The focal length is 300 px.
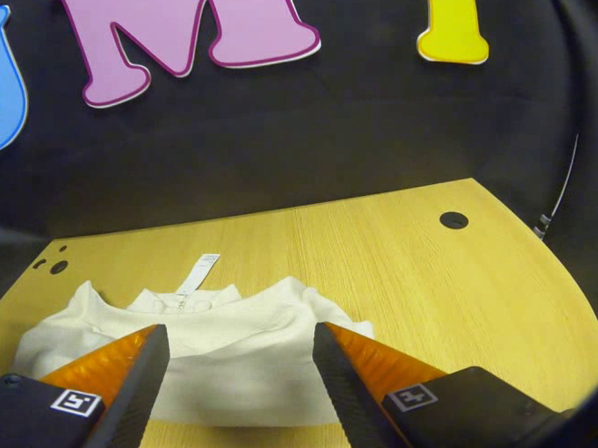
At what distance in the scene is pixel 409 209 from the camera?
0.55m

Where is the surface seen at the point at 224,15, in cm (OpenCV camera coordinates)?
(-7.8, -30.1, 27.3)

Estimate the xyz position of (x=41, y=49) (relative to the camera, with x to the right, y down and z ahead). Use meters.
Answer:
(-0.340, -0.278, 0.208)

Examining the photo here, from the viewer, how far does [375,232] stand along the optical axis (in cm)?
50.2

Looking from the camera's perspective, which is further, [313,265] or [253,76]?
[313,265]

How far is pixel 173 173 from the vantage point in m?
0.47

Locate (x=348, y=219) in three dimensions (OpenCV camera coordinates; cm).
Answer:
(9.6, -1.0, 55.0)

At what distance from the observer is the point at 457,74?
0.39 meters

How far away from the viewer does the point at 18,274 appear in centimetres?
48.8

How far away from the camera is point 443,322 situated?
0.32m

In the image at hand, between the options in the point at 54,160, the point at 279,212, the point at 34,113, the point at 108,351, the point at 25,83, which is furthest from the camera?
the point at 279,212

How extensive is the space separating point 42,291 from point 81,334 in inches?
9.11

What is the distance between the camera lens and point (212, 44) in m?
0.30

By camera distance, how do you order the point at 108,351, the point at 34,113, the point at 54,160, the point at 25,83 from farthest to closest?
1. the point at 54,160
2. the point at 34,113
3. the point at 25,83
4. the point at 108,351

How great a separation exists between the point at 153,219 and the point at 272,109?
358 mm

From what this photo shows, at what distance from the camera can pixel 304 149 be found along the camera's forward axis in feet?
1.58

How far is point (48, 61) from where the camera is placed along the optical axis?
229mm

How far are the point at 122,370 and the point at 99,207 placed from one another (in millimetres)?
539

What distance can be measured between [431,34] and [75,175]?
0.68 metres

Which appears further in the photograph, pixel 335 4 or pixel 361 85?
pixel 361 85

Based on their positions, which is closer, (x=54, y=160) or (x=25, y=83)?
(x=25, y=83)

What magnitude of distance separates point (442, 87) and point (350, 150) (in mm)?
219

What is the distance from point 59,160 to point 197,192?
0.915ft
